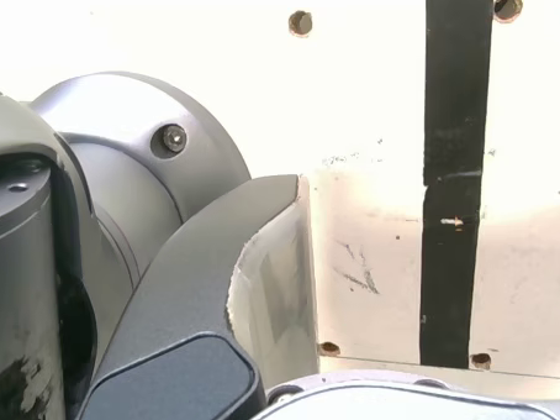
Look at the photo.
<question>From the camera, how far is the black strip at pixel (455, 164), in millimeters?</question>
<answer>165</answer>
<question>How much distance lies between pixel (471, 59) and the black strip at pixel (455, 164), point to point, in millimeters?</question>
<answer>35</answer>
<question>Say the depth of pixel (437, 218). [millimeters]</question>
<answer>175</answer>
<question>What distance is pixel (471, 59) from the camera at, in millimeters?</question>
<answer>151</answer>
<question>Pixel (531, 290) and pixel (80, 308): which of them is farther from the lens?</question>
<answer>pixel (531, 290)</answer>
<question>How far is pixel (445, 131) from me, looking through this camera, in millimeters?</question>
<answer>162</answer>
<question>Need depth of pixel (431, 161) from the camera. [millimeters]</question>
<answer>167</answer>
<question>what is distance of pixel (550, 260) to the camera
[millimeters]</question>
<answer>170</answer>
